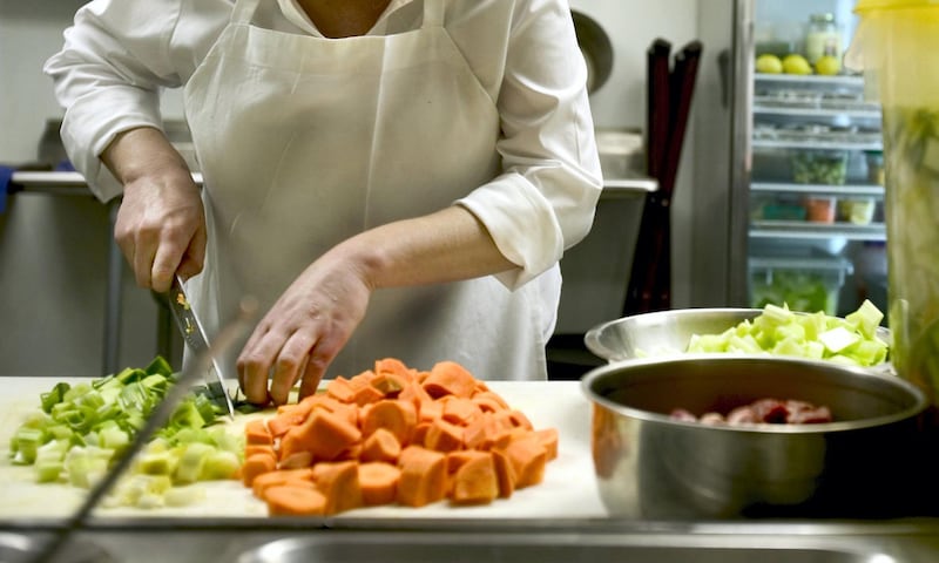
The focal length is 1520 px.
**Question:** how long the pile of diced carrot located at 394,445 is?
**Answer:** Maybe 25 centimetres.

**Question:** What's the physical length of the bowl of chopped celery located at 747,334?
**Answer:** 29 centimetres.

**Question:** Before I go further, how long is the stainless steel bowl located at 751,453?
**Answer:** That's around 23 centimetres.

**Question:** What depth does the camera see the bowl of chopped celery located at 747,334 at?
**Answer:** That's 146 centimetres.

